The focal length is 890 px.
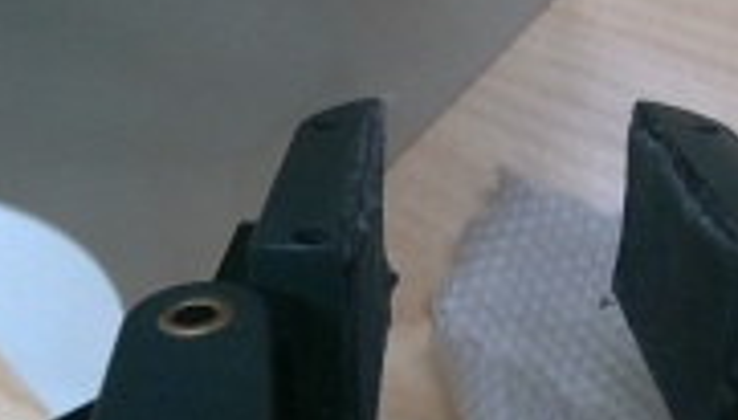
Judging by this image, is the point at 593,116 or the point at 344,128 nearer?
the point at 344,128

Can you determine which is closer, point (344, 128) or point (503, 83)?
point (344, 128)

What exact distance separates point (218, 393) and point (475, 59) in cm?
12.8

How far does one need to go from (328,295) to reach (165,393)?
0.70 inches

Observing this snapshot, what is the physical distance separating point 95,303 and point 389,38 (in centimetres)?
7.9

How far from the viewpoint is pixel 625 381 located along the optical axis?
0.510 ft

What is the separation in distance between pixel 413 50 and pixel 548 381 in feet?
0.214

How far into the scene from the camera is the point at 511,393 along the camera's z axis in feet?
0.522

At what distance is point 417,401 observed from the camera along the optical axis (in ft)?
0.531

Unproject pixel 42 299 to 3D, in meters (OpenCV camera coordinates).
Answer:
(-0.064, 0.018, 0.183)

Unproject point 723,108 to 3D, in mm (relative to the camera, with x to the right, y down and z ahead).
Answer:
(72, -21, 174)

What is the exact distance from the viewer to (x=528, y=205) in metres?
0.173

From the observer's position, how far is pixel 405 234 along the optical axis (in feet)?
0.573

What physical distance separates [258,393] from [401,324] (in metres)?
0.104

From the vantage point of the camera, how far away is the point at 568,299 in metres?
0.164

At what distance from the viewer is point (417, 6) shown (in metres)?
0.157

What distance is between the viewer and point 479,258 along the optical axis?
0.170 meters

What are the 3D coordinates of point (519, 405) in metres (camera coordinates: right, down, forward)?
(0.027, 0.034, 0.158)

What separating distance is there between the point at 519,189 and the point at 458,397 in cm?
4.2

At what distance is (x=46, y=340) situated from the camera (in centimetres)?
18.0
